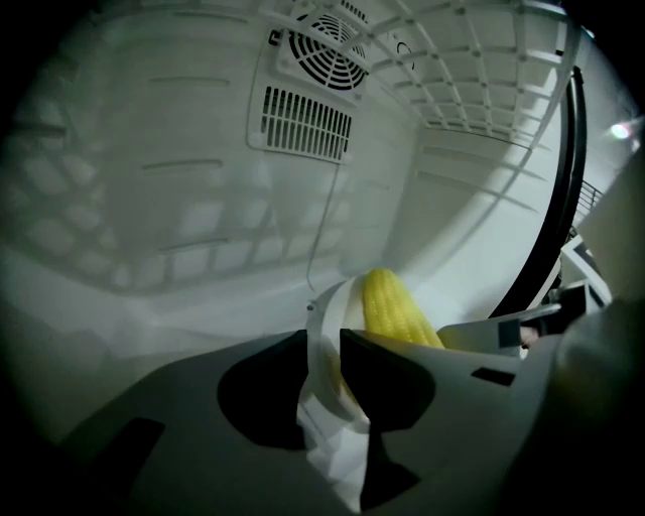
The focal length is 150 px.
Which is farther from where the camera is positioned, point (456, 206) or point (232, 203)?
point (456, 206)

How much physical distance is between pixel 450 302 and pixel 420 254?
0.290ft

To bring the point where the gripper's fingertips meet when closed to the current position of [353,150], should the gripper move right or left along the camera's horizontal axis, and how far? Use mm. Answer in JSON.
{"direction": "right", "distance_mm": 24}

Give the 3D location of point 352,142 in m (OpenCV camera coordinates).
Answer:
(0.030, -0.121, 0.136)

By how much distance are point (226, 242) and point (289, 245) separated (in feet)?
0.20

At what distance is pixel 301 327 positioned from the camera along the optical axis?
0.460 feet

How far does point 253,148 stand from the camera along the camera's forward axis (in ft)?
0.30

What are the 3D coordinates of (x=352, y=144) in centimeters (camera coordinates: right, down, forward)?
(3.0, -11.9, 13.7)

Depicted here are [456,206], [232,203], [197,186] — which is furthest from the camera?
[456,206]

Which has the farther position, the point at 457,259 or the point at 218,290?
the point at 457,259

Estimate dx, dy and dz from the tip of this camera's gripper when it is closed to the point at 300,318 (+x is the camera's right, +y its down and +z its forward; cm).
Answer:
(-3.1, 1.0, 3.8)

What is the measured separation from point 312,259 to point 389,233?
0.15m

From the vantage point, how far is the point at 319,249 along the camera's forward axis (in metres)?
0.18

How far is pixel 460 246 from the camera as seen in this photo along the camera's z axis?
0.550 ft

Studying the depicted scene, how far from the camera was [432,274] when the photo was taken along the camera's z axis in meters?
0.21

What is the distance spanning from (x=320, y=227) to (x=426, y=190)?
169 mm

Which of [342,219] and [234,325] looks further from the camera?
[342,219]

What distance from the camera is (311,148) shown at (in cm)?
11.8

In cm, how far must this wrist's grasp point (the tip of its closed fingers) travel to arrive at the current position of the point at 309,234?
9.7

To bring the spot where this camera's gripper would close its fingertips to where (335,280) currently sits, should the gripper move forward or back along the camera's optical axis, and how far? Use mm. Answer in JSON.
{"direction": "forward", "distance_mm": 98}

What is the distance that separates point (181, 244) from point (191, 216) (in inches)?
0.92

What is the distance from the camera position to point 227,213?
0.10 m

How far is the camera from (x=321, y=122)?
0.11m

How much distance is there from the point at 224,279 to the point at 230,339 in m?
0.05

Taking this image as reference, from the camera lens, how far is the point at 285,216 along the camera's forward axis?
5.36 inches

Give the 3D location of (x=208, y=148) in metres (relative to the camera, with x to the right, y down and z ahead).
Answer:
(-0.078, -0.073, 0.075)

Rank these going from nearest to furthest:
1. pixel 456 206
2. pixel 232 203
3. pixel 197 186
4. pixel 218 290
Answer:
pixel 197 186
pixel 232 203
pixel 218 290
pixel 456 206
